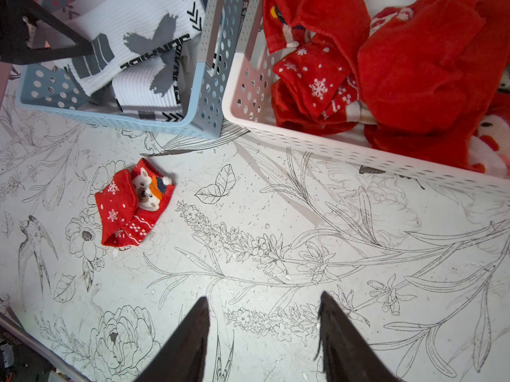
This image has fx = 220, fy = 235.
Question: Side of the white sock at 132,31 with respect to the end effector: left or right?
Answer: left

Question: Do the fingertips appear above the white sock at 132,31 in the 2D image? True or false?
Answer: false

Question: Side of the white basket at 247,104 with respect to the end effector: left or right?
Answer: left

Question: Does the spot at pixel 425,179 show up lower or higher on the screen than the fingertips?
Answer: higher

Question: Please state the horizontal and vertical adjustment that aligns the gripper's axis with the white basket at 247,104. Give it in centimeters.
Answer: left 2.0 centimeters, then up 5.9 centimeters

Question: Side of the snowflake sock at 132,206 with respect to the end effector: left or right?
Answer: left

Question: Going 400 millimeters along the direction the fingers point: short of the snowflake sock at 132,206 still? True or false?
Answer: false

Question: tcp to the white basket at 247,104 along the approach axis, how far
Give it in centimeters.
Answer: around 18.5 centimeters

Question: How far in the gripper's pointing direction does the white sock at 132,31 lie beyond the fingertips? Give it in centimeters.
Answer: around 25.0 centimeters

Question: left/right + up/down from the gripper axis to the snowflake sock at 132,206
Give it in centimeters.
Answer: left 18.5 centimeters, then down 6.8 centimeters

